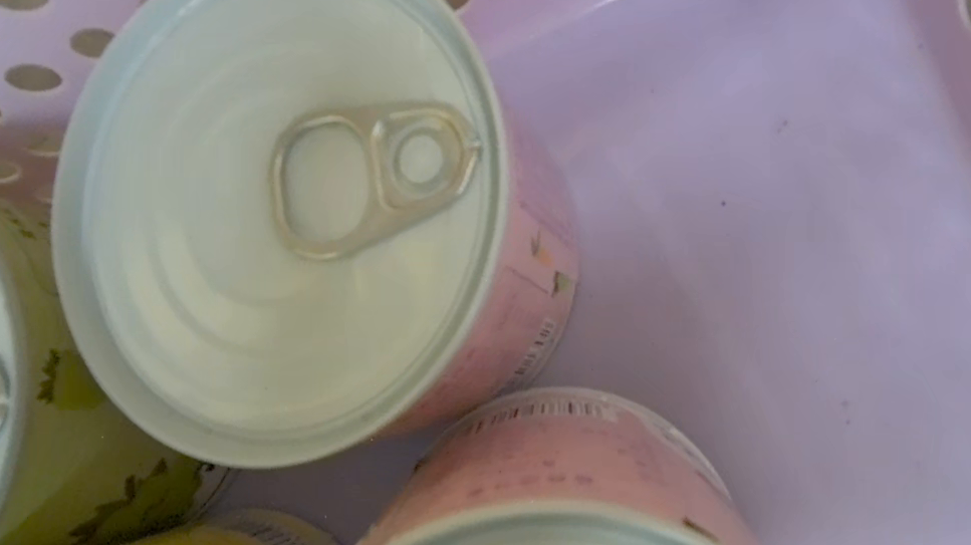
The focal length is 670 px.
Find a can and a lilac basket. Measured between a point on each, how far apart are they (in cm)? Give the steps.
Can: at (319, 227), depth ≈ 10.1 cm
Lilac basket: at (915, 14), depth ≈ 14.1 cm
Difference across the image ≈ 12.1 cm
Depth difference = 14.1 - 10.1 = 4.0 cm
Distance = √(difference across the image² + depth difference²) = √(12.1² + 4.0²) = 12.7 cm
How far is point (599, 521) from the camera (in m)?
0.07
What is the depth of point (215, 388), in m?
0.10
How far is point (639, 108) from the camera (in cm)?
15.2
